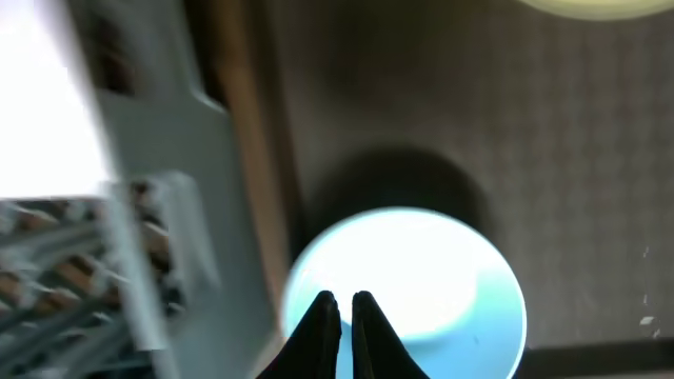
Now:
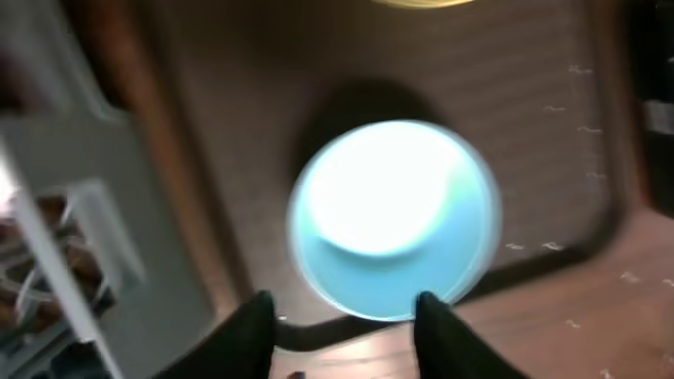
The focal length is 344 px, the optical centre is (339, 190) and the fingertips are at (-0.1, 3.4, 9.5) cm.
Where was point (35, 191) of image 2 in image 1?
[128, 180]
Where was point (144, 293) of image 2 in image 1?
[215, 301]
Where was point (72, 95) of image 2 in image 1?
[174, 79]
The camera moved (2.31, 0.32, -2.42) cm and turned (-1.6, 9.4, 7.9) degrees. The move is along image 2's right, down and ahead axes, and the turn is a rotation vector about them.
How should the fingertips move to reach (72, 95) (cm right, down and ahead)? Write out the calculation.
In image 1: (174, 79)
Lens distortion: small
Without the rotation = (174, 79) rotated by (1.6, -9.4, -7.9) degrees = (79, 87)
Disparity in y = 87 - 95 = -8 px, too small to triangulate
Depth ≈ 16.4 cm
Right of the camera ≈ -13.0 cm
Down from the camera ≈ -4.6 cm
Offset = (right, down, depth) - fingertips = (-13.0, -4.6, 16.4) - (-0.1, 3.4, 9.5) = (-12.9, -8.0, 6.9) cm
If I closed now, would that point be between the fingertips? no
